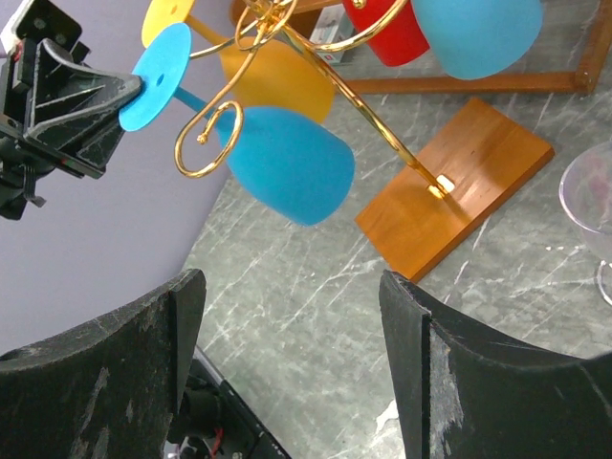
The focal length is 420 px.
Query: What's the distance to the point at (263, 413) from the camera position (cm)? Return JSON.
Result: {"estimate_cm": 57.1}
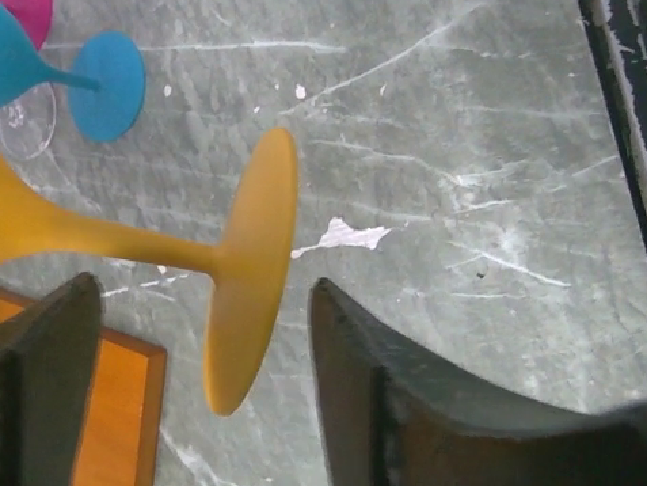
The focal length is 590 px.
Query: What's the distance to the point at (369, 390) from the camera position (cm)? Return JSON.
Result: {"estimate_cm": 9.4}
